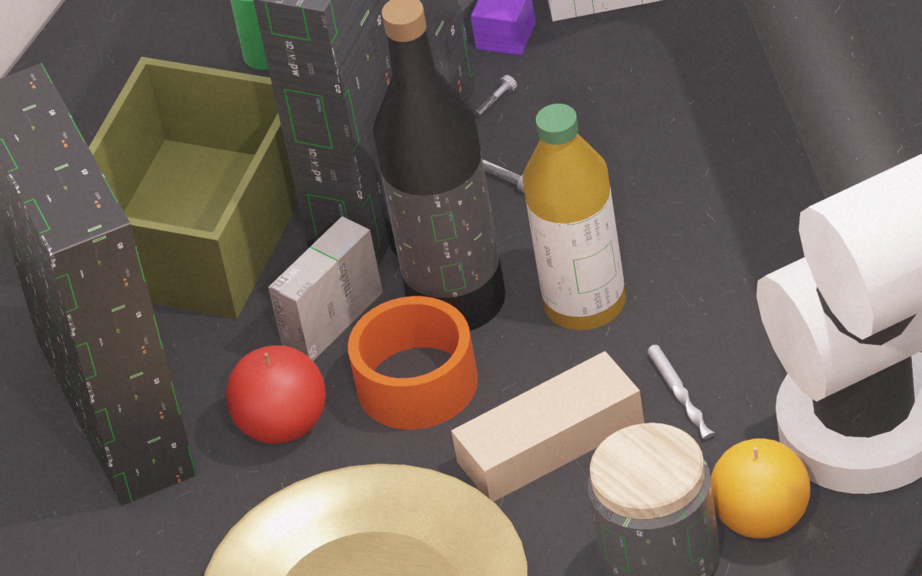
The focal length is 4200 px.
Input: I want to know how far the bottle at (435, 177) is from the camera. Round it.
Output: 10 ft.
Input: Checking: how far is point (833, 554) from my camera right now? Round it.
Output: 10 ft.
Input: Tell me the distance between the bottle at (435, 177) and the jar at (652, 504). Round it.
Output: 1 ft.
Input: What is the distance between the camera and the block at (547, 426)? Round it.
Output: 10 ft.
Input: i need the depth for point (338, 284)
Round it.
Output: 10 ft.
